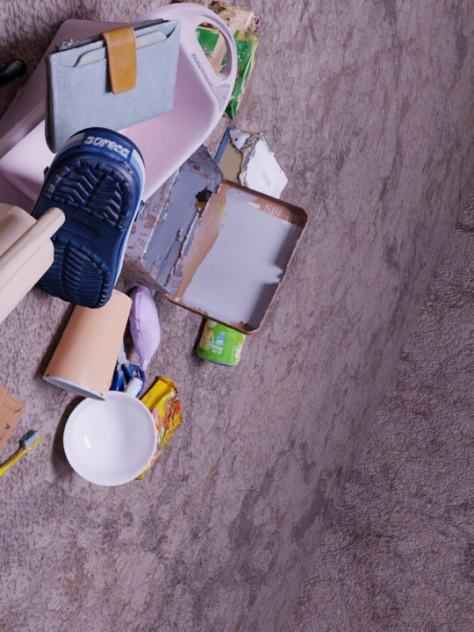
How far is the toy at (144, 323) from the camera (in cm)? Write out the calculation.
Edges: (144, 286), (144, 370)
Real span across the view ≈ 11.2 cm
Apparent span = 370 − 286 = 84 px
Focal length ≈ 810 px
Distance = focal length × real span ÷ apparent span = 810 × 11.2 ÷ 84 = 108.0 cm
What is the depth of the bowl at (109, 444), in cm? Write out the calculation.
Edges: (109, 391), (109, 486)
Real span across the view ≈ 12.2 cm
Apparent span = 486 − 391 = 95 px
Distance = focal length × real span ÷ apparent span = 810 × 12.2 ÷ 95 = 104.0 cm
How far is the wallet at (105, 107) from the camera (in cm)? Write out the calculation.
Edges: (46, 99), (178, 64)
Real span across the view ≈ 12.1 cm
Apparent span = √((178 − 46)² + (99 − 64)²) = 137 px
Distance = focal length × real span ÷ apparent span = 810 × 12.1 ÷ 137 = 71.5 cm
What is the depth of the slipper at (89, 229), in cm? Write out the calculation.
Edges: (112, 130), (58, 298)
Real span across the view ≈ 16.9 cm
Apparent span = √((112 − 58)² + (298 − 130)²) = 176 px
Distance = focal length × real span ÷ apparent span = 810 × 16.9 ÷ 176 = 77.8 cm
